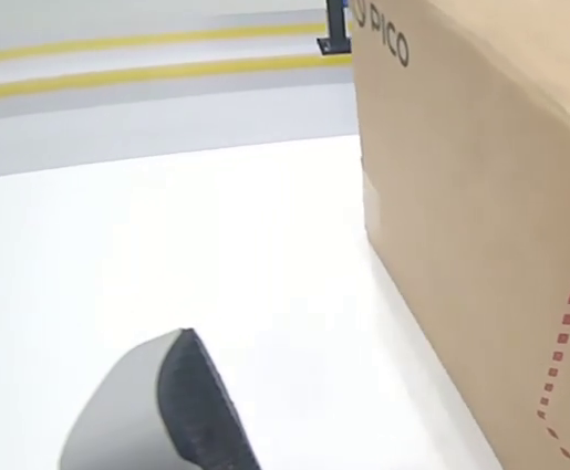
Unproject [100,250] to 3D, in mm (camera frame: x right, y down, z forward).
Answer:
(-109, 12, 372)

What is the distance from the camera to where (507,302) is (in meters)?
0.163

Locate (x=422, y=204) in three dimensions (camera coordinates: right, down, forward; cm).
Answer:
(5.6, -1.4, 22.3)

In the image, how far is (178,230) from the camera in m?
0.379

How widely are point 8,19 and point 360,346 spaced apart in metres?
2.143

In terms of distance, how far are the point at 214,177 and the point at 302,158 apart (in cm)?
6.4

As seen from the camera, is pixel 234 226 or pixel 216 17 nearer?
pixel 234 226

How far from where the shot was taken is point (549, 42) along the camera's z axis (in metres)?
0.129

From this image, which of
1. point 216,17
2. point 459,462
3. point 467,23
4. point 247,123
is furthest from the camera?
point 216,17

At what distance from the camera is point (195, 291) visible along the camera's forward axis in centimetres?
33.4

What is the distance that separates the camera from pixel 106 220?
0.396 metres

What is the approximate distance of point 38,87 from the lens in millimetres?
2048

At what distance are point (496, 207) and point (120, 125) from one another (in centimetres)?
180.1

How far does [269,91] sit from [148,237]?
1.661 metres

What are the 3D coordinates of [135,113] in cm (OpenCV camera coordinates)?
(-43.1, -35.4, 190.2)

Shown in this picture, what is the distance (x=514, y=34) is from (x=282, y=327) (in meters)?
0.202

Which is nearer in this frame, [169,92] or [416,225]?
[416,225]

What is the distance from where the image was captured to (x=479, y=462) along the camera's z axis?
0.211 m

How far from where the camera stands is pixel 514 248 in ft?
0.492

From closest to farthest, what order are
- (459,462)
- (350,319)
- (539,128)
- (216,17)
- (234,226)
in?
(539,128), (459,462), (350,319), (234,226), (216,17)

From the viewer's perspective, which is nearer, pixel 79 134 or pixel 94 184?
pixel 94 184

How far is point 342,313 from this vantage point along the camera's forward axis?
0.983 ft

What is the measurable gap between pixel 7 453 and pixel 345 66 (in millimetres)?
1988
